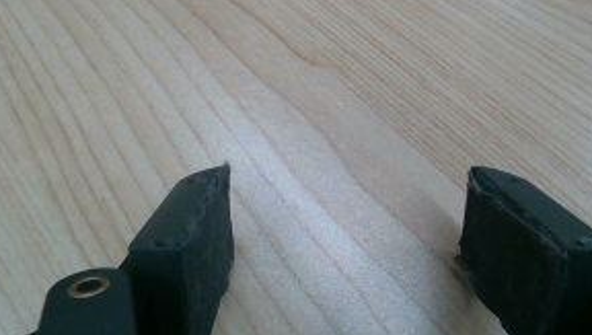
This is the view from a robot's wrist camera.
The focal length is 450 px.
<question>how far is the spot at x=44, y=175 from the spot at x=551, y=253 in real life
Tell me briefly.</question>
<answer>Straight-line distance, the spot at x=551, y=253 to the spot at x=44, y=175: 121 mm.</answer>
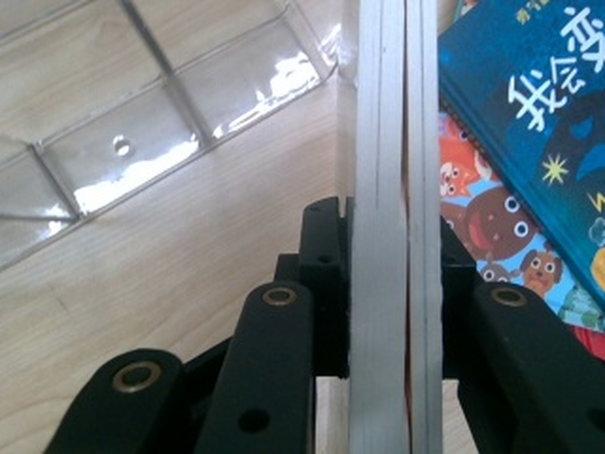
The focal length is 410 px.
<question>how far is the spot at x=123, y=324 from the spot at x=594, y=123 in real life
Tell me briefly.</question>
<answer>Straight-line distance, the spot at x=594, y=123 to the spot at x=123, y=324: 293 mm.</answer>
